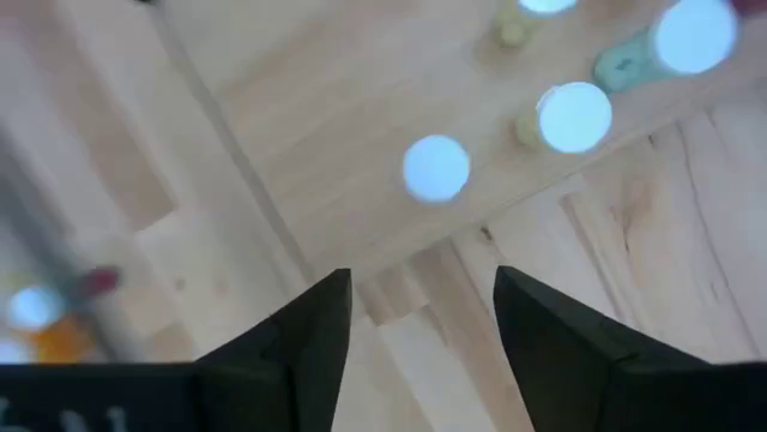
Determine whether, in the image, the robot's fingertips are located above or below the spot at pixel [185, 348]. Above
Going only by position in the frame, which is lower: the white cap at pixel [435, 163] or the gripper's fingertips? The gripper's fingertips
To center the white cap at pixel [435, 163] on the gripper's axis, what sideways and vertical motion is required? Right: 0.7 cm and up: 2.2 cm
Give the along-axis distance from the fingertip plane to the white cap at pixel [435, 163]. 5.3 cm
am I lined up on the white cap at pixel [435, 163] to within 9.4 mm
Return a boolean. False
